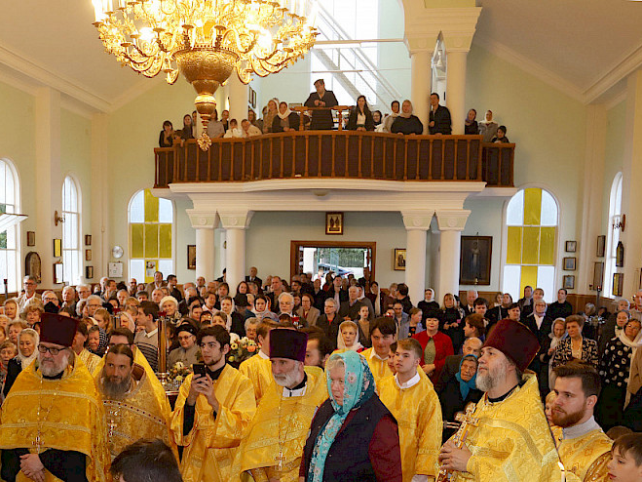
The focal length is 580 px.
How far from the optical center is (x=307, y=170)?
12421 millimetres

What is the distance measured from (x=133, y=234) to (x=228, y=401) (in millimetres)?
15609

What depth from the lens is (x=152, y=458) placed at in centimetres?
222

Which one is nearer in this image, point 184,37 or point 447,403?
point 447,403

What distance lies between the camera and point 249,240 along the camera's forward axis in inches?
694

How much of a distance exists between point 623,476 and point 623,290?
1123 cm

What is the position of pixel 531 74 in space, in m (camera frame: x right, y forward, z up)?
(5.92, 16.51, 4.68)

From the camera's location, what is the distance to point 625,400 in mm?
6593

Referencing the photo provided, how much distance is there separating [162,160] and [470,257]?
9.02m

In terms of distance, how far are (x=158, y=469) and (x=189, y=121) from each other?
46.1ft

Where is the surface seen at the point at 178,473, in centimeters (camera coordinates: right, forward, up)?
(-56, 226, -92)

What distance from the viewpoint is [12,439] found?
12.9ft

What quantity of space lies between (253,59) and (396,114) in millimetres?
6410

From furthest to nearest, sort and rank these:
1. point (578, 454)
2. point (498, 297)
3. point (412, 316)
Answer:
1. point (498, 297)
2. point (412, 316)
3. point (578, 454)

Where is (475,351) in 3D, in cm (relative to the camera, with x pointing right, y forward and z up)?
(157, 594, -113)

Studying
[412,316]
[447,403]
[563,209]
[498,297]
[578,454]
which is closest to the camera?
[578,454]

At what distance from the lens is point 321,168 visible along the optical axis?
1242cm

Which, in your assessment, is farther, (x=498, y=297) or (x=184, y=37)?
(x=498, y=297)

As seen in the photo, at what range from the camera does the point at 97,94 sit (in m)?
17.3

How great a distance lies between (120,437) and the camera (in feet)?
13.8

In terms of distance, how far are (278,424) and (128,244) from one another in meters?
16.0

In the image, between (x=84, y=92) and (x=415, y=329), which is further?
(x=84, y=92)

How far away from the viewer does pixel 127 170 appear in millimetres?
18381
